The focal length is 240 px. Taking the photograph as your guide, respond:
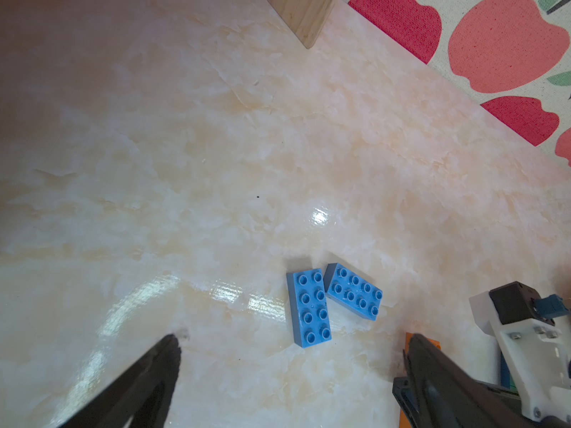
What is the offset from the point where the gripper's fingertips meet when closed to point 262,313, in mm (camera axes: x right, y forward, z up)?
(-26, 136, -40)

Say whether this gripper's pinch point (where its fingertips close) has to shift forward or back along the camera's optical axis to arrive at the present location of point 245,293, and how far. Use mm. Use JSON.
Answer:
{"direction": "forward", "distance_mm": 135}

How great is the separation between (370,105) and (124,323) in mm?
376

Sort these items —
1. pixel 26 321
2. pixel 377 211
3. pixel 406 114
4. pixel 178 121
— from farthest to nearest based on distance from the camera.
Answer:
pixel 406 114 → pixel 377 211 → pixel 178 121 → pixel 26 321

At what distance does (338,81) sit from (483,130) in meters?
0.321

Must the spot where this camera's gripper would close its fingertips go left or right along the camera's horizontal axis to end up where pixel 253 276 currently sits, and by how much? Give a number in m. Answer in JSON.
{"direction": "left", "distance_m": 0.035}

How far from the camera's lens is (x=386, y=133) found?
13.60 inches

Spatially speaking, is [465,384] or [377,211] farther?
[377,211]

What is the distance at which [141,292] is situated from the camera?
0.670ft

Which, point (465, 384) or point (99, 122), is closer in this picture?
point (465, 384)

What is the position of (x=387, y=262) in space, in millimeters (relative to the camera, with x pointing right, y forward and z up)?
(127, 295, -57)

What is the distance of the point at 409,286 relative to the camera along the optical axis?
298 mm

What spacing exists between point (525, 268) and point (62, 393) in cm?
59.9

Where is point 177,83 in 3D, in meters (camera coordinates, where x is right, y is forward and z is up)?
(-0.112, 0.254, 0.129)

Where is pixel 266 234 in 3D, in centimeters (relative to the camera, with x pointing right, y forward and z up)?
(-2.0, 25.0, -2.0)

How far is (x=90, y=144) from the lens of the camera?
0.215 metres

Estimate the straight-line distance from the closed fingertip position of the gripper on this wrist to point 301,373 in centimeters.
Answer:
16.6

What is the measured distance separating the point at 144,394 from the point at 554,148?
0.817 meters

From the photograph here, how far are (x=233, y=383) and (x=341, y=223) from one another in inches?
7.27

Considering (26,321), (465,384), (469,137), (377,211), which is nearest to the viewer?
(465,384)

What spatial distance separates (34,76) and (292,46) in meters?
0.270

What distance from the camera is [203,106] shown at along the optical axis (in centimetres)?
25.8

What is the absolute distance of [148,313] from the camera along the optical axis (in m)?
0.203

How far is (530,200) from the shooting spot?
1.445 ft

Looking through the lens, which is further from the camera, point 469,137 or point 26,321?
point 469,137

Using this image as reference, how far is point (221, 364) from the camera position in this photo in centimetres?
21.2

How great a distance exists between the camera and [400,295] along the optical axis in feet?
0.953
